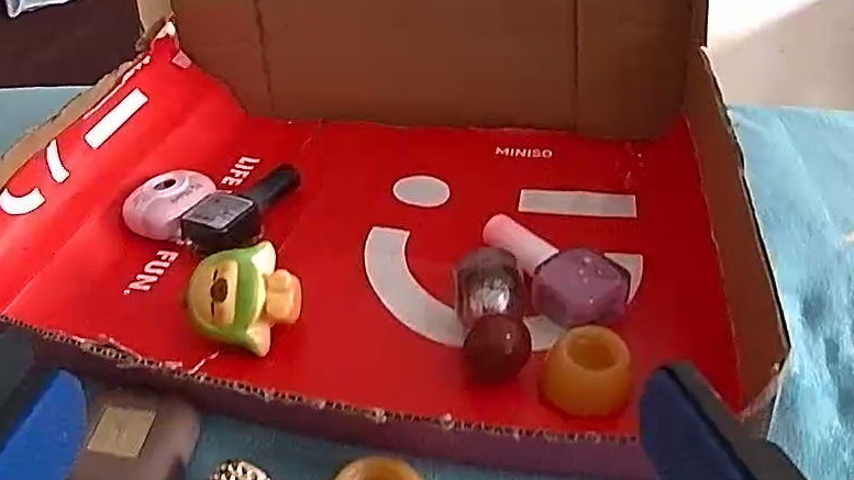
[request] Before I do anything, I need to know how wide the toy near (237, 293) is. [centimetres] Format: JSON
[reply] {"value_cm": 4.4}
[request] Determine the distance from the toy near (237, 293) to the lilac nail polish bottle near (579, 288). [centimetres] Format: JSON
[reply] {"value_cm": 14.2}
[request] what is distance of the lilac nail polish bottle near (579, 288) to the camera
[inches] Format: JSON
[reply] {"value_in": 10.6}
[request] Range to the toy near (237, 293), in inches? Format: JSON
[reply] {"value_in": 10.7}
